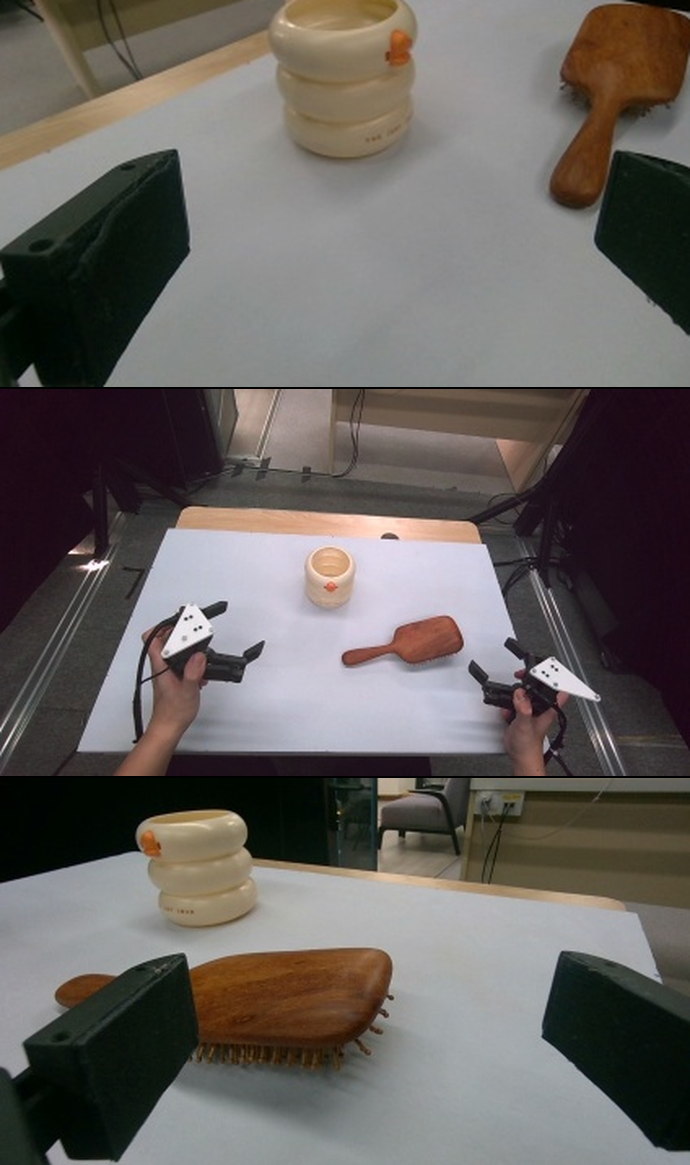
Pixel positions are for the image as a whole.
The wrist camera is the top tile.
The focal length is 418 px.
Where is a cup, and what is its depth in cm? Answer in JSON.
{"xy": [344, 72], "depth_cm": 26.5}
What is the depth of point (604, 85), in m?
0.31
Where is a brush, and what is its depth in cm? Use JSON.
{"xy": [617, 85], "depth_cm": 31.2}
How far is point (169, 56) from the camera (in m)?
2.02
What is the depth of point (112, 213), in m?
0.07
